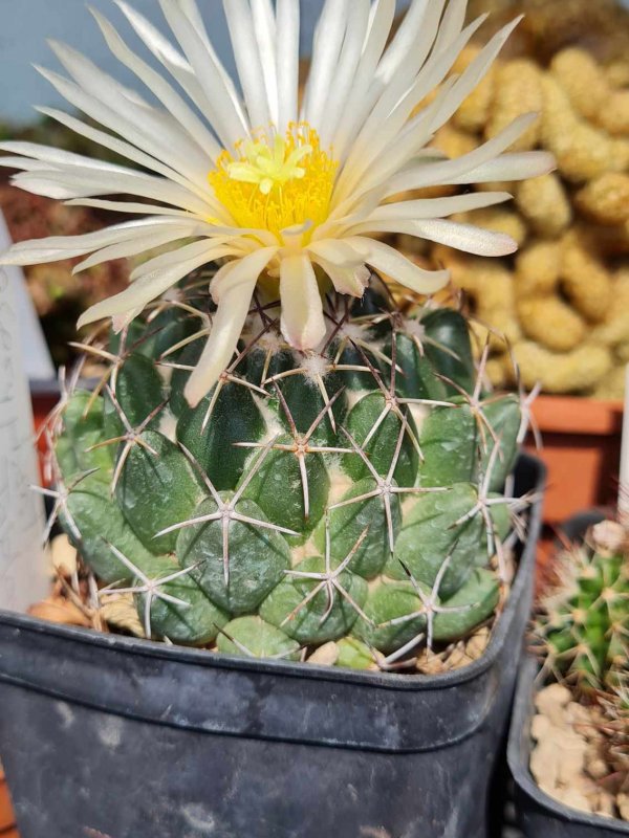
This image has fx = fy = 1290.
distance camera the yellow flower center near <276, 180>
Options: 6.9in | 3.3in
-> 6.9in
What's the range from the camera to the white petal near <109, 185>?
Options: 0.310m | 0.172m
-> 0.172m
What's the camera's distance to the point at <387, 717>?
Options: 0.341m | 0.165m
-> 0.165m
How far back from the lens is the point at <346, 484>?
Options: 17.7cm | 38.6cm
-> 17.7cm
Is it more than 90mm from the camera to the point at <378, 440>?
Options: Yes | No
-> Yes
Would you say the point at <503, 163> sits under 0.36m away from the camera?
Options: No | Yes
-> Yes
